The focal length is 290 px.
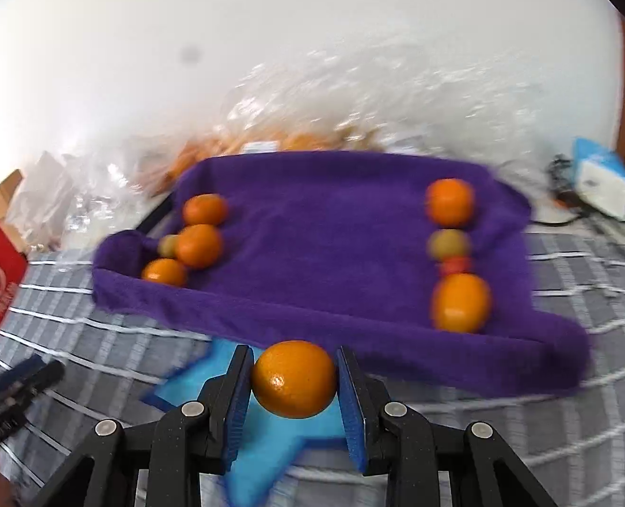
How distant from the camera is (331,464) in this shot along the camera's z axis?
0.385ft

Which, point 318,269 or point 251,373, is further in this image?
point 318,269

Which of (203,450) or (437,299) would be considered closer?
(203,450)

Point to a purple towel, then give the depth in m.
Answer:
(326,223), 0.255 m

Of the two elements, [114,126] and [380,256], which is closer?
[380,256]

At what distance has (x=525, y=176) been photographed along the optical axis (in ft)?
0.921

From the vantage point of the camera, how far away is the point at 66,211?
0.427m

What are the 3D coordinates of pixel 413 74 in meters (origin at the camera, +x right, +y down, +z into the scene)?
(0.132, -0.232, 0.310)

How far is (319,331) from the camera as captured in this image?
0.478 ft

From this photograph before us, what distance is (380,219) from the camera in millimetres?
249

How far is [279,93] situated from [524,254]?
13.33 inches

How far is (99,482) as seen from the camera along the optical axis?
0.036 meters

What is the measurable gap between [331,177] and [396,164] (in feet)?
0.226

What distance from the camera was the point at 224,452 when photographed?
6.0 centimetres

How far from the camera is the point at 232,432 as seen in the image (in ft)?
0.229

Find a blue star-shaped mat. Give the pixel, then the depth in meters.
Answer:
(269, 450), 0.126 meters

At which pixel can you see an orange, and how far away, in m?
(294,379), 0.093 m

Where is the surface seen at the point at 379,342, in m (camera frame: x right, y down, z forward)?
(0.033, 0.043, 0.137)

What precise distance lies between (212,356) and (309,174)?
209mm

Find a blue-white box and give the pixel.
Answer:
(602, 180)

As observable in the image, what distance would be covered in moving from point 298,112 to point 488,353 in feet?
1.154
